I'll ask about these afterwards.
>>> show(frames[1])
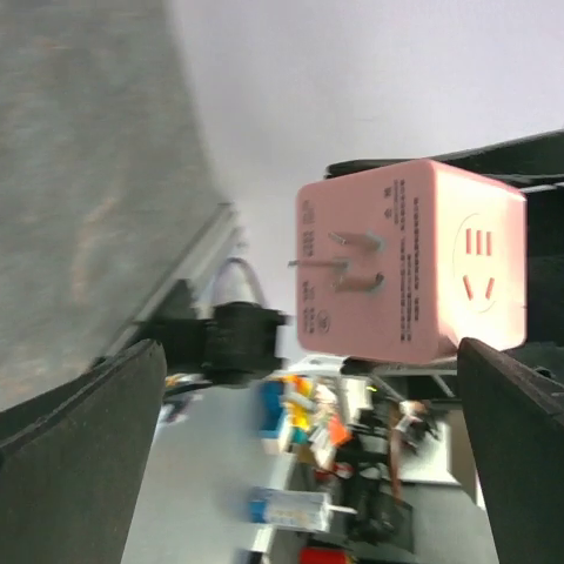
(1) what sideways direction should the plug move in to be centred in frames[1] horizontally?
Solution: left
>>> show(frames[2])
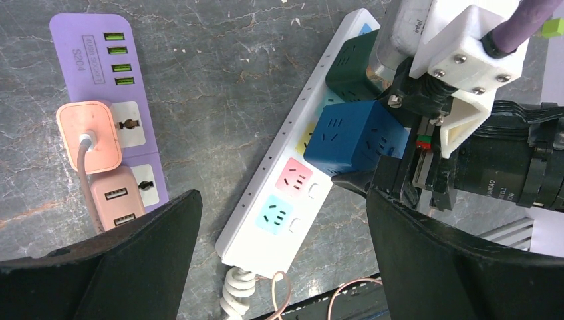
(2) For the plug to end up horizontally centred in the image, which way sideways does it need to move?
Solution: right
